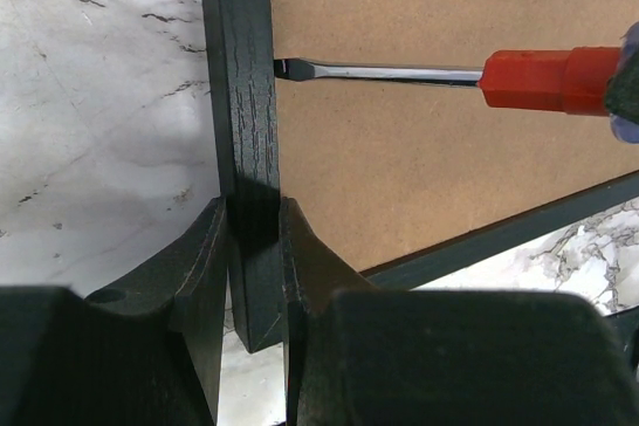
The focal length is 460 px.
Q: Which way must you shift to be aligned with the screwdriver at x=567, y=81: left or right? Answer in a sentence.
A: The screwdriver at x=567, y=81 lies to the gripper's right.
